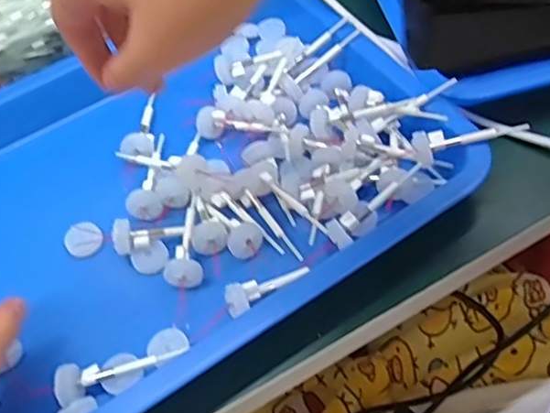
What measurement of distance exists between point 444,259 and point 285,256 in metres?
0.110

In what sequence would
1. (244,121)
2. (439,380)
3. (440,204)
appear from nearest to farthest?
(440,204) → (244,121) → (439,380)

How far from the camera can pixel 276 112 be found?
400mm

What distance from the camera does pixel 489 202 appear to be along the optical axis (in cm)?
39.0

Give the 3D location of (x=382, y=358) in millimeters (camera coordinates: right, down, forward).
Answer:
(100, 137, 555)

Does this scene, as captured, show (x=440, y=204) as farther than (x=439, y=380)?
No

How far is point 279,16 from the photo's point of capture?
0.476 metres

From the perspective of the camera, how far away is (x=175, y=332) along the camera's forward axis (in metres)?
0.336

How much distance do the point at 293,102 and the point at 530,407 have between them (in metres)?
0.285

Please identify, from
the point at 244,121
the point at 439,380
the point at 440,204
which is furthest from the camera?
the point at 439,380

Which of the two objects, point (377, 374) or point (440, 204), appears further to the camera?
point (377, 374)

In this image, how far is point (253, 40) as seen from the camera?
1.559 ft

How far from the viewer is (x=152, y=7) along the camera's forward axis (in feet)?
0.701

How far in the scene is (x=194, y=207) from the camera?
0.379m

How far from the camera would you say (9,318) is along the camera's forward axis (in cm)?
30.2

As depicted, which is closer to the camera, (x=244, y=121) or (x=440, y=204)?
(x=440, y=204)

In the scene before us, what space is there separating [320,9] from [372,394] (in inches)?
12.61

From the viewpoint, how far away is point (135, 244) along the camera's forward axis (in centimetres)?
36.7

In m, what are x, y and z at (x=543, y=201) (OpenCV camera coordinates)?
(0.174, -0.004, 0.384)

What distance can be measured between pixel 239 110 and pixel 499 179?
176mm

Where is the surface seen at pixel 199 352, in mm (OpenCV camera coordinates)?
(-39, 77, 334)

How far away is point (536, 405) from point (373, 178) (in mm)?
229

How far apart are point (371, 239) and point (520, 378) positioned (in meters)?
0.240
